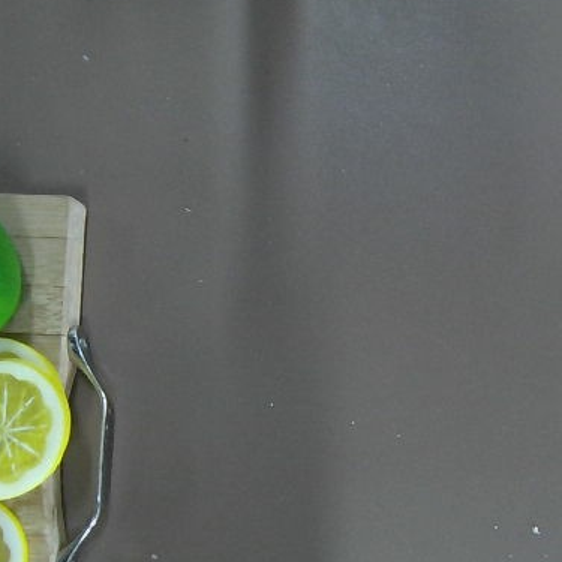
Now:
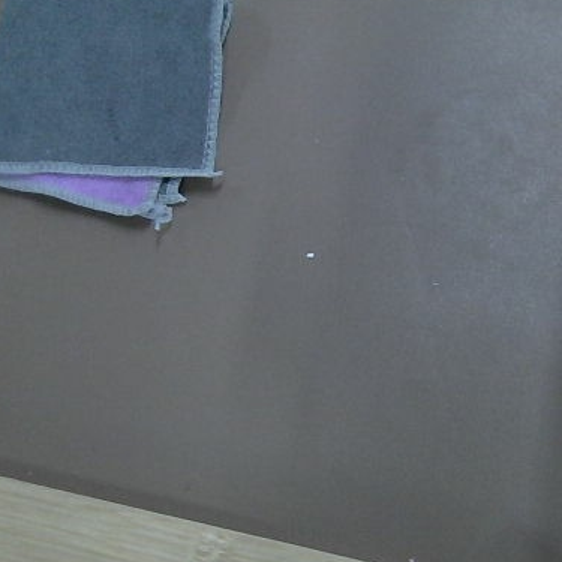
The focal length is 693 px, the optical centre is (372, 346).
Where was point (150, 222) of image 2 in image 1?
out of view
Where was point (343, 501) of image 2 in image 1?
out of view
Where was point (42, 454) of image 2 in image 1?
out of view
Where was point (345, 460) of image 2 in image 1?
out of view
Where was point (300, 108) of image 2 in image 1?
out of view
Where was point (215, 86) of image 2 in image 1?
out of view
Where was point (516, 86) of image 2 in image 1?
out of view
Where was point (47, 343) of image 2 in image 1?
out of view
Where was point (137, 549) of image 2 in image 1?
out of view
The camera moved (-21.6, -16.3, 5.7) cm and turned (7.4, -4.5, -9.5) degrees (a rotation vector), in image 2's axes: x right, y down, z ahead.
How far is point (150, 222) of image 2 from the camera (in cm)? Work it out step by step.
In image 1: out of view, so can't triangulate
Depth by eye ≈ 34.6 cm
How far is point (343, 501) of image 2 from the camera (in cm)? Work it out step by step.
In image 1: out of view, so can't triangulate
Depth by eye ≈ 31.1 cm
